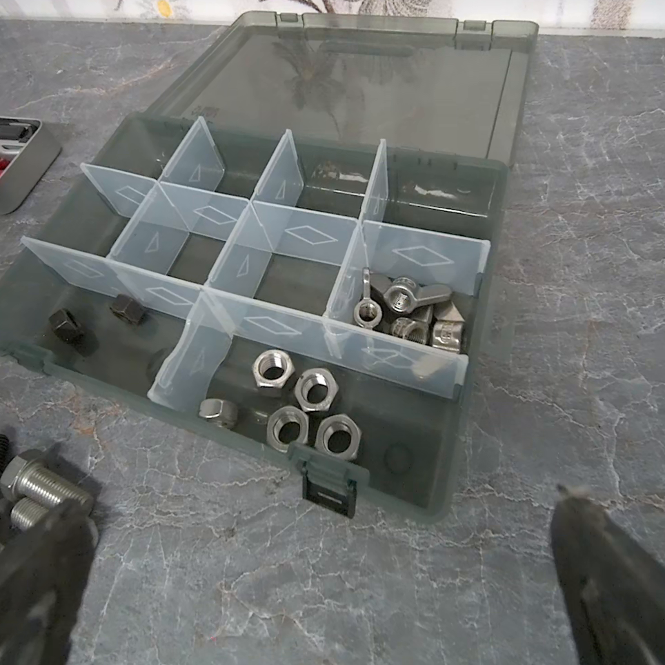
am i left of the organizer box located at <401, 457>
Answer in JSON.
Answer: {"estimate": true}
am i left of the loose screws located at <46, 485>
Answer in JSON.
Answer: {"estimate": false}
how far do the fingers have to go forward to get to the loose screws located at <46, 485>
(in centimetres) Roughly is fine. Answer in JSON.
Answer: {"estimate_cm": 12}
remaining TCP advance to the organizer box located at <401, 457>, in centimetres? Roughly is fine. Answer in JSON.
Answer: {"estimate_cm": 12}
